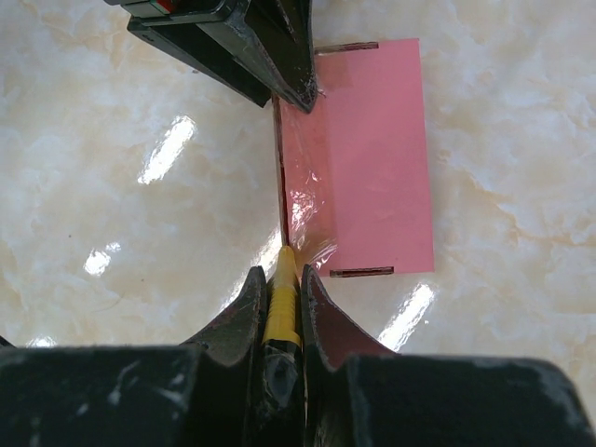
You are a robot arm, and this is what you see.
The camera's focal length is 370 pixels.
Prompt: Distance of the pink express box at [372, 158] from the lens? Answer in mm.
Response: 198 mm.

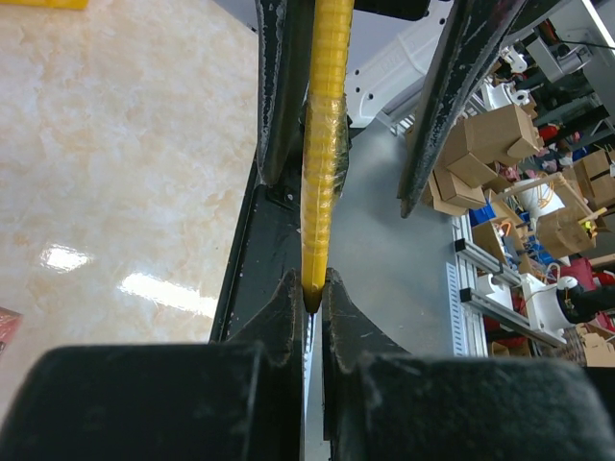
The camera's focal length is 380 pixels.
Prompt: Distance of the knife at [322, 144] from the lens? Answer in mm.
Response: 101 mm.

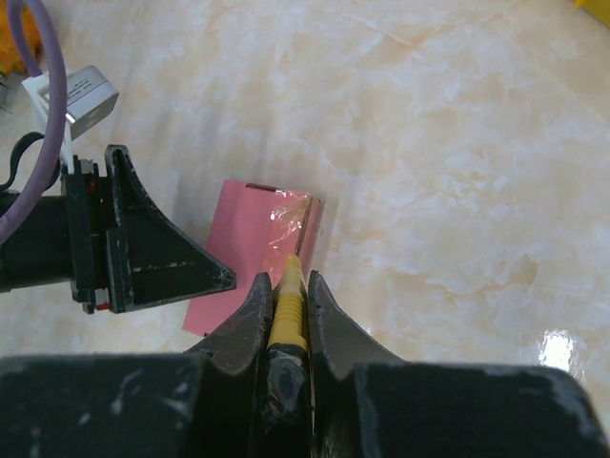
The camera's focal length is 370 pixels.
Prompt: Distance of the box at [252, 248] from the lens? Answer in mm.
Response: 291 mm.

